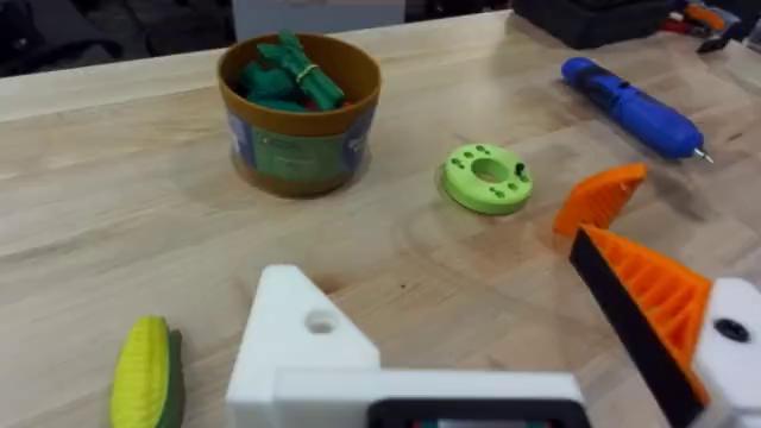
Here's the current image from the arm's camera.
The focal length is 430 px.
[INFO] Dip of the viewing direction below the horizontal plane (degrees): 46
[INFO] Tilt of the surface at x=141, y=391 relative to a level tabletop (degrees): 6
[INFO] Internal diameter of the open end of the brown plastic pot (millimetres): 126
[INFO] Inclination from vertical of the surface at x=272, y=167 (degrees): 7
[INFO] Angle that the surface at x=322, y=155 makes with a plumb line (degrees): 6
